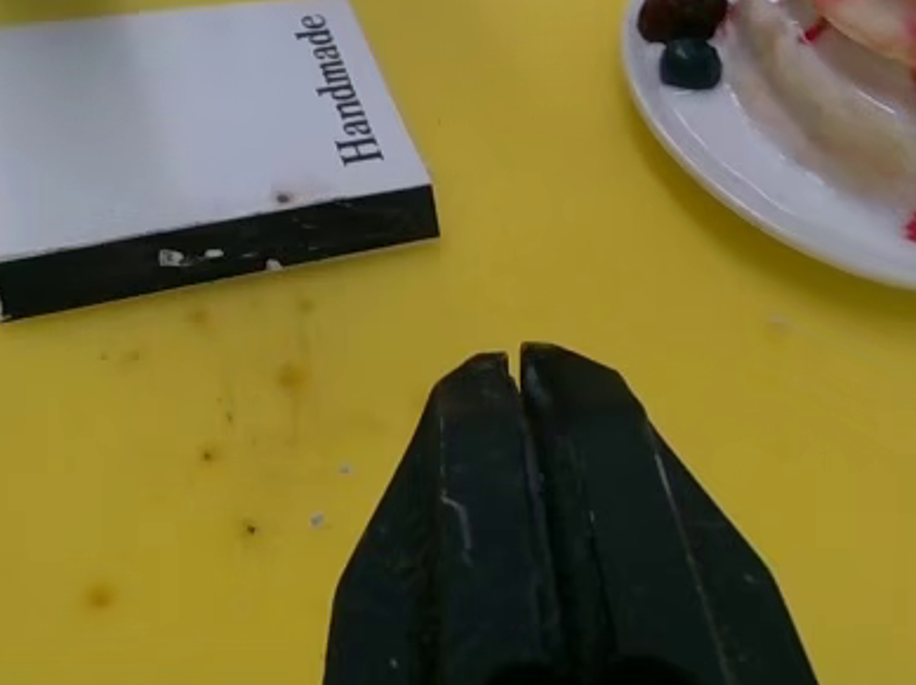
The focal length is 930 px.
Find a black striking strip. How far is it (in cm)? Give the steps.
Pixel: (71, 278)
Edge pixels: (210, 224), (221, 279)
Size in pixels = sqrt((221 - 210)^2 + (279 - 224)^2) = 56 px
True size ≈ 1.0 cm
Distance = focal length * true size / size in pixels = 930 * 1.0 / 56 = 16.6 cm
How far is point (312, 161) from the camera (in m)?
0.184
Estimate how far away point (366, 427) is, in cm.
16.0
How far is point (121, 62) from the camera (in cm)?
19.4
